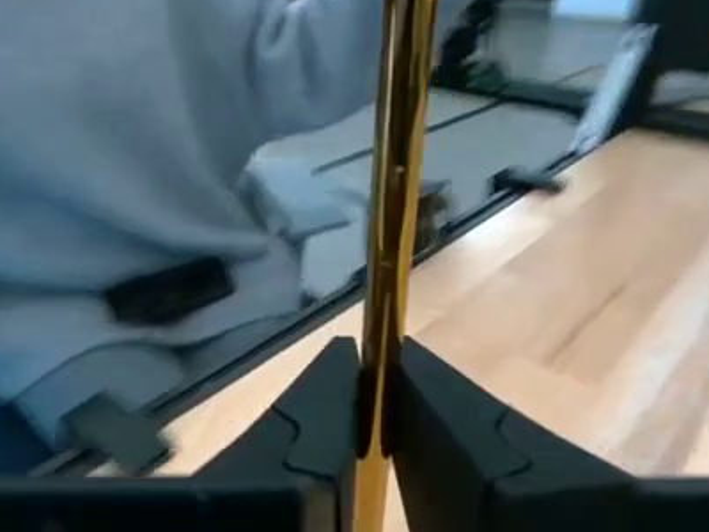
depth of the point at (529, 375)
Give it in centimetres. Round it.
32

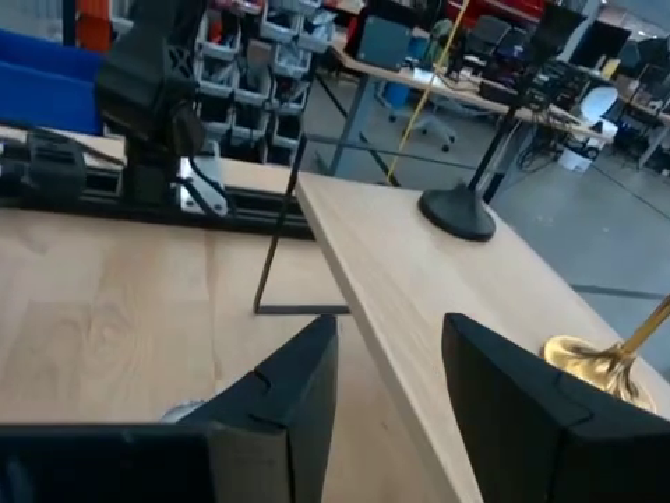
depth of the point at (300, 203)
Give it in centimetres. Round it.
34

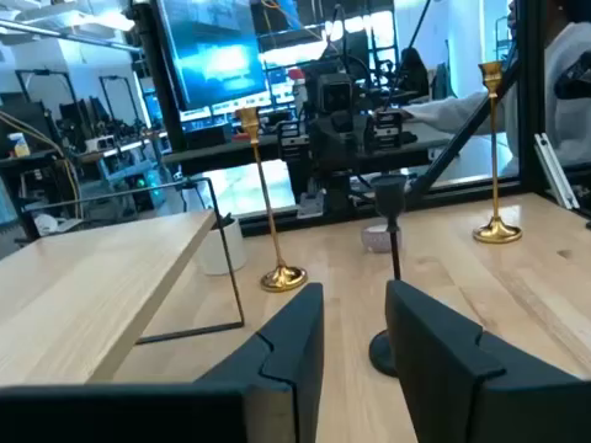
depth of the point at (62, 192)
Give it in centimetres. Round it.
413

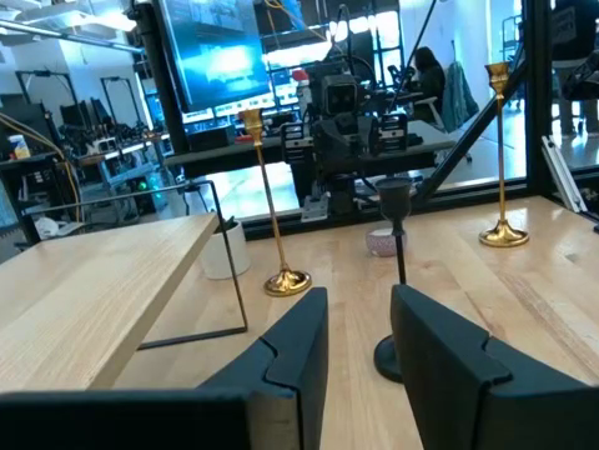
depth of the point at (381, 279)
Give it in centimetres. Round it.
53

